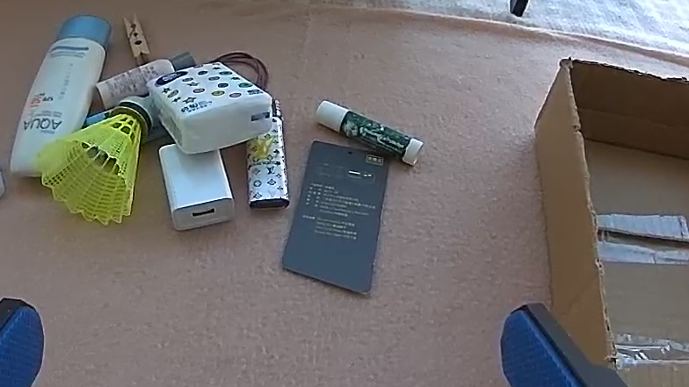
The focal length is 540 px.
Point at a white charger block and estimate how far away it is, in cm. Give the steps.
Pixel: (196, 178)
Edges: (192, 155), (205, 225)
Size in the image = √((205 − 192)² + (225 − 155)²) = 71 px
Physical size ≈ 4.1 cm
Depth = focal length × physical size ÷ size in the image = 540 × 4.1 ÷ 71 = 31.2 cm
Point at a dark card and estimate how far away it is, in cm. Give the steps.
Pixel: (333, 238)
Edges: (298, 205), (379, 226)
Size in the image = √((379 − 298)² + (226 − 205)²) = 84 px
Physical size ≈ 4.8 cm
Depth = focal length × physical size ÷ size in the image = 540 × 4.8 ÷ 84 = 30.9 cm
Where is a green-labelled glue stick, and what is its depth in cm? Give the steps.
Pixel: (347, 123)
Edges: (317, 110), (419, 155)
Size in the image = √((419 − 317)² + (155 − 110)²) = 111 px
Physical size ≈ 7.0 cm
Depth = focal length × physical size ÷ size in the image = 540 × 7.0 ÷ 111 = 34.1 cm
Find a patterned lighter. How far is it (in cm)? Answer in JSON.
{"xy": [269, 190], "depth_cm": 30.7}
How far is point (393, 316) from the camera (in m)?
0.266
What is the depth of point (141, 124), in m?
0.323
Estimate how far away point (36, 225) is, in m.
0.304
